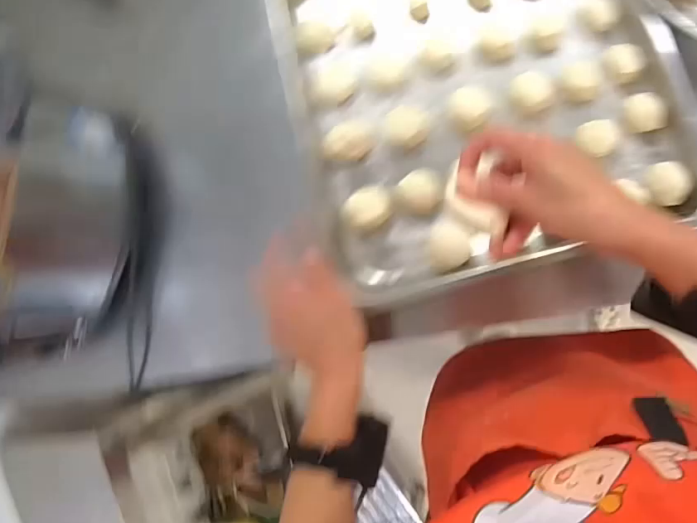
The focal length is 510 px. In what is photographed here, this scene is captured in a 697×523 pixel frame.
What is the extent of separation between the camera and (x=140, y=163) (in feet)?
1.914

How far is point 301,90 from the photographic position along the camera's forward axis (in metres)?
0.509

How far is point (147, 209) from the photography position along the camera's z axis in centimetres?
60.1

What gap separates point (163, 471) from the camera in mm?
1006

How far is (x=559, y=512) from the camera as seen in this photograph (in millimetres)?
255

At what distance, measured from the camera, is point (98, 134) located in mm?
518

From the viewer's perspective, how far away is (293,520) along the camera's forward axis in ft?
1.165

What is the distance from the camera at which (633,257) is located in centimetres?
27.9

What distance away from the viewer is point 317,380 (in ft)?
1.388
